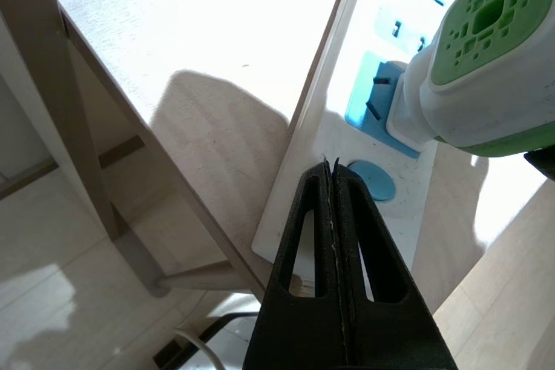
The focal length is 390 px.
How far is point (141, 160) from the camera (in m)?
0.871
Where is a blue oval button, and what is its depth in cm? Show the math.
Pixel: (379, 182)
Opposite edges: (359, 160), (390, 199)
Span in the image = sqrt((390 - 359)^2 + (199 - 160)^2) = 50 px
Real span ≈ 2.0 cm
Distance = focal length * real span / span in the image = 390 * 2.0 / 50 = 15.6 cm
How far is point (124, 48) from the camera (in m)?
0.156
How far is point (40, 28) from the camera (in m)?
0.148
